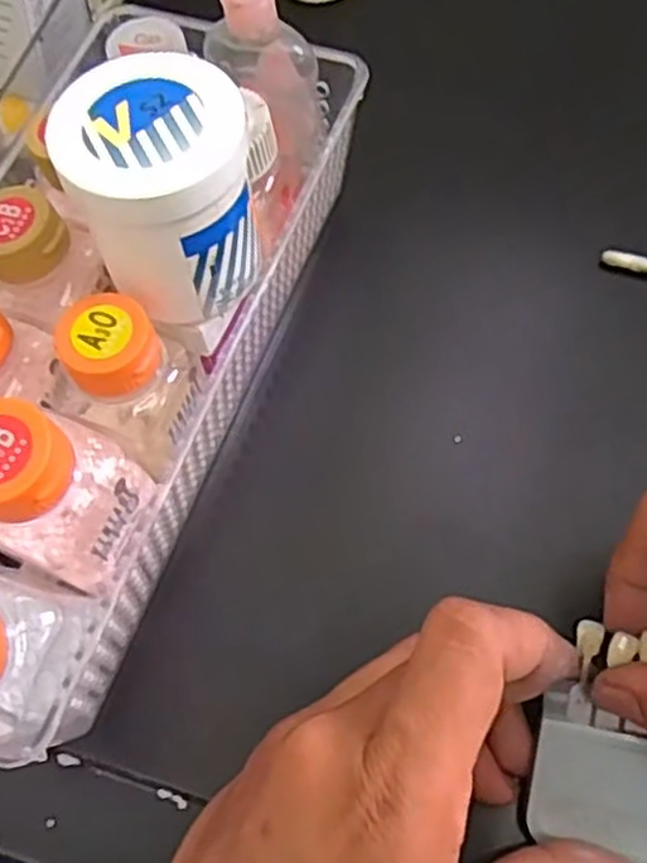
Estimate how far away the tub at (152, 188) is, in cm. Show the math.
Opposite edges: (159, 52), (159, 323)
Physical size ≈ 8.3 cm
Size in pixels = 323 − 52 = 271 px
Focal length ≈ 850 px
Depth = focal length × physical size ÷ size in pixels = 850 × 8.3 ÷ 271 = 26.0 cm
